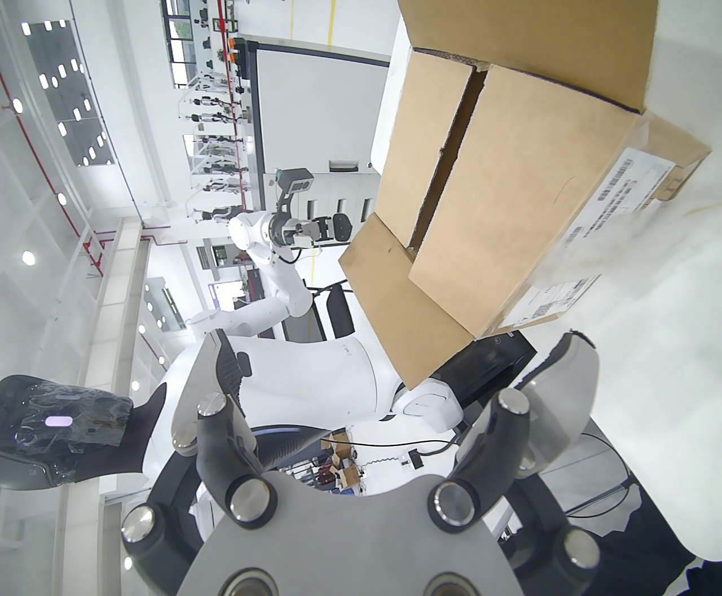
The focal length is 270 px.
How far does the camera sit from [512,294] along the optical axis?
26.5cm

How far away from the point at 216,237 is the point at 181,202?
0.93 m

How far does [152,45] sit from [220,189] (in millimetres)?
2323

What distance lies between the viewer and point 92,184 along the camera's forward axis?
4570mm

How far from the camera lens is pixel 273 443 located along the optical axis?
1.635ft

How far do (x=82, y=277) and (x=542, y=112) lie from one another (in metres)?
6.56

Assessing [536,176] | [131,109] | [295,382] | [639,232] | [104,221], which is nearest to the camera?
[536,176]

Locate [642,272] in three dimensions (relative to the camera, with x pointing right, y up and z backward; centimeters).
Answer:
(31.9, 3.5, -27.9)

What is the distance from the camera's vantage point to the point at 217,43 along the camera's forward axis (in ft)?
11.92

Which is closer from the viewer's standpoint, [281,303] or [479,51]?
[479,51]

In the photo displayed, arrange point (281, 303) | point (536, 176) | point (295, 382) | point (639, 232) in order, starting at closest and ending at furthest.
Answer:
point (536, 176) < point (639, 232) < point (295, 382) < point (281, 303)

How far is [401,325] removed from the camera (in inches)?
15.62

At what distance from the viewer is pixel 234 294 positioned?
5724mm

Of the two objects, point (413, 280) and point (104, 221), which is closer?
point (413, 280)

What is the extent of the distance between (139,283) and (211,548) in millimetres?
6373

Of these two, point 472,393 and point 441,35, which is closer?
point 441,35

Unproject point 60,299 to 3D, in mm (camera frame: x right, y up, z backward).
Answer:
(-4561, 61, -3886)

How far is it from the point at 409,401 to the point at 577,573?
1.982ft

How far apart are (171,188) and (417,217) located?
6201 mm

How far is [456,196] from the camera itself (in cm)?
30.3

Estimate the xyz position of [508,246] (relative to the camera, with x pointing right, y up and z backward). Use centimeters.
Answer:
(14.7, 5.3, -25.6)

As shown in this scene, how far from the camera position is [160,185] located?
16.079 ft

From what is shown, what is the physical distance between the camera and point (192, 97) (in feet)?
13.47
